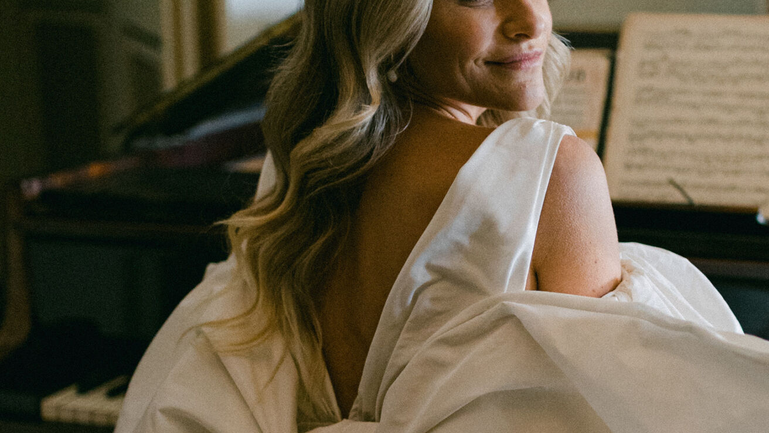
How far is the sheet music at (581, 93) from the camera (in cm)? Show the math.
Edges: (608, 50), (592, 147)
Physical span: about 16.3 cm
Span in the image = sqrt((608 - 592)^2 + (147 - 50)^2) = 98 px
Focal length: about 1270 px
Depth = focal length * physical span / span in the image = 1270 * 16.3 / 98 = 211.2 cm
